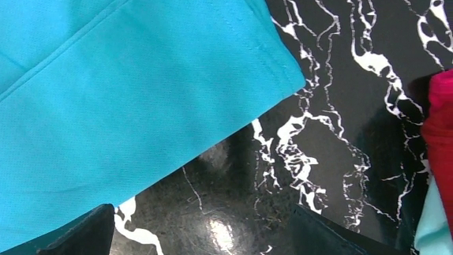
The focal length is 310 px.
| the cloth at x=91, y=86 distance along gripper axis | 3.9 in. |
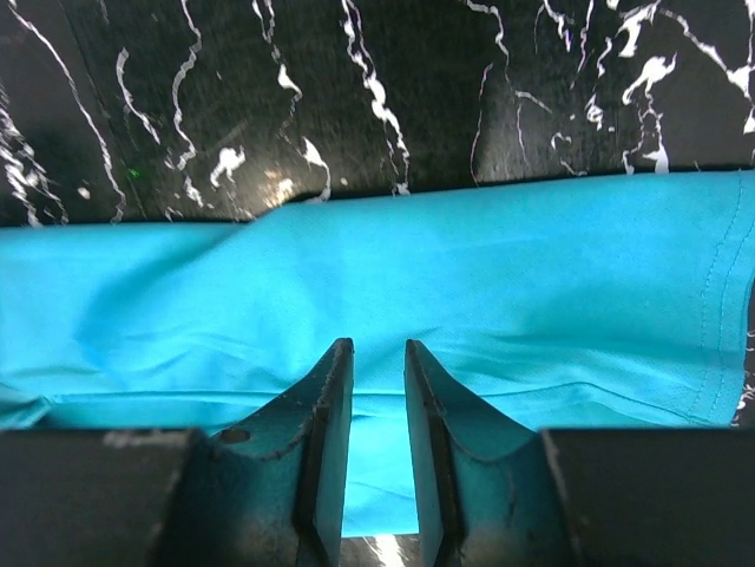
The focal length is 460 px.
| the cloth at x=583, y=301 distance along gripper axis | 2.3 in. |
